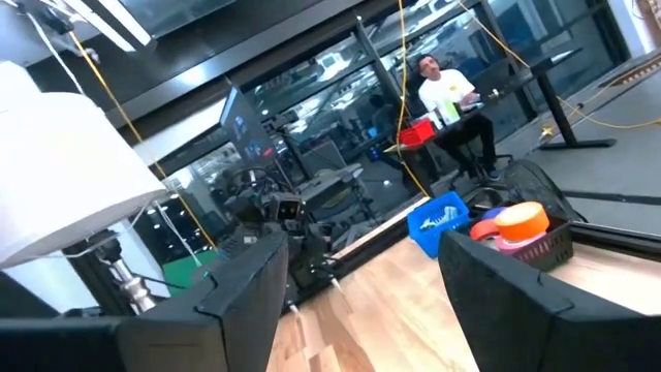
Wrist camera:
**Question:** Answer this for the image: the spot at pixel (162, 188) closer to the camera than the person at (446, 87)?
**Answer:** Yes

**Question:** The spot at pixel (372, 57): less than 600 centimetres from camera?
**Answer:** Yes

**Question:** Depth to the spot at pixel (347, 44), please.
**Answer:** 383 centimetres

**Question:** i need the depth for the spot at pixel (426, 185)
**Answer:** 286 centimetres

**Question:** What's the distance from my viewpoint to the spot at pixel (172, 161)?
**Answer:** 379 centimetres

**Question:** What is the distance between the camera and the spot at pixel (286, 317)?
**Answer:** 73 centimetres

